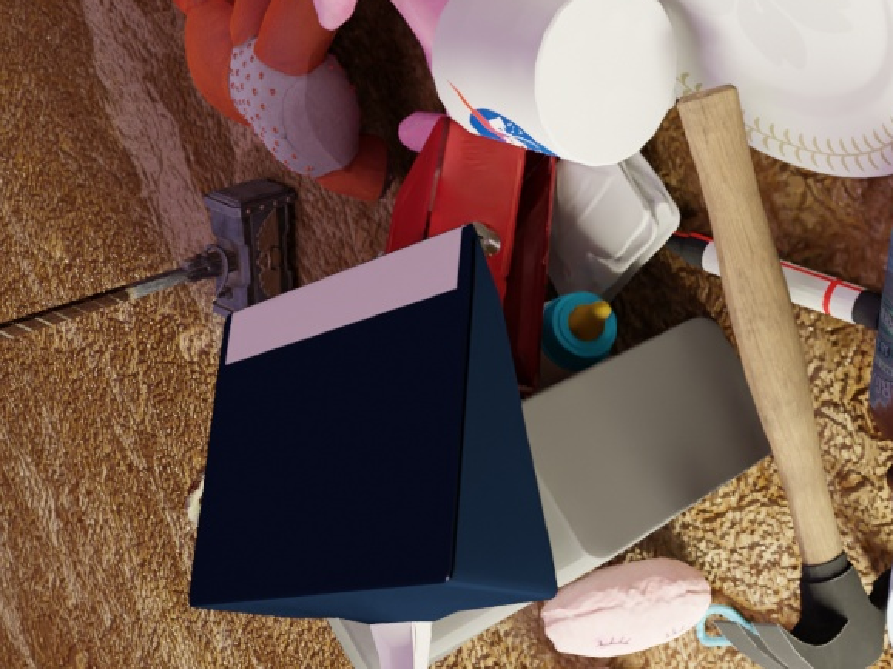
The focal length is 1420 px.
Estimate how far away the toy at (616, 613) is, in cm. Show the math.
Edges: (543, 628), (710, 587)
Real size ≈ 10.6 cm
Apparent size = sqrt((710 - 543)^2 + (628 - 587)^2) = 172 px
Depth = focal length * real size / apparent size = 1420 * 10.6 / 172 = 87.5 cm
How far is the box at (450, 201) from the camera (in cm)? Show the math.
Edges: (545, 157), (524, 391)
Real size ≈ 13.7 cm
Apparent size = sqrt((545 - 524)^2 + (391 - 157)^2) = 235 px
Depth = focal length * real size / apparent size = 1420 * 13.7 / 235 = 82.8 cm
